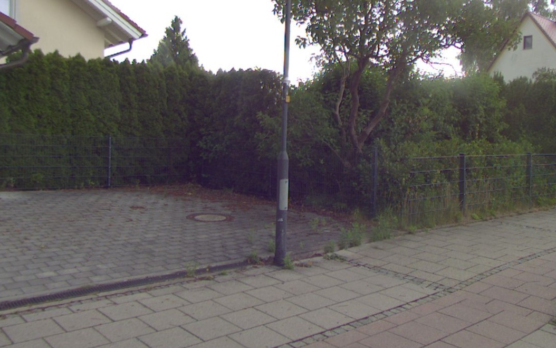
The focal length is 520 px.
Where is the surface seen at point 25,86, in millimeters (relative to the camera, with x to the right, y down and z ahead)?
(-4948, -1647, 10079)

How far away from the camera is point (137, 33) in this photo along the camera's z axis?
52.2ft

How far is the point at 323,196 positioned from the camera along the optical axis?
31.8ft

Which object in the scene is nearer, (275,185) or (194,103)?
(275,185)

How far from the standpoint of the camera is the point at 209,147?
11.8m

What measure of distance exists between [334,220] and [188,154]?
5.52m

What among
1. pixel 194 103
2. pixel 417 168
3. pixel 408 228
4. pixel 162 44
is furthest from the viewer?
pixel 162 44

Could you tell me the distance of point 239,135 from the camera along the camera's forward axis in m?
11.3

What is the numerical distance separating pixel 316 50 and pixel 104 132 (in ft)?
19.5

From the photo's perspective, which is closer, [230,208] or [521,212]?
[230,208]

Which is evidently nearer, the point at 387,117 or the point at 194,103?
the point at 387,117

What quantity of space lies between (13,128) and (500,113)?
1071cm

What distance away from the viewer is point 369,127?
9.08m

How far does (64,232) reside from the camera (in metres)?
6.62

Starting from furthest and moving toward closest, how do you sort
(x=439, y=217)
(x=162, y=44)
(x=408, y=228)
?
(x=162, y=44)
(x=439, y=217)
(x=408, y=228)

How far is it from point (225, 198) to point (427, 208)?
3838 millimetres

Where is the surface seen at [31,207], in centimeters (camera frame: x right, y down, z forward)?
(-375, 49, 792)

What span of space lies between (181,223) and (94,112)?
4587 millimetres

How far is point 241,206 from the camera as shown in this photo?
30.2ft

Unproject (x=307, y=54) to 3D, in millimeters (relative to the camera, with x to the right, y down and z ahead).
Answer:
(433, -1682, 7612)

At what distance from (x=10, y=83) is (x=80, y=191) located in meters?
2.44

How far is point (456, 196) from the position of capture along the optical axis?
29.5 feet

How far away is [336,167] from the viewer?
10.4m
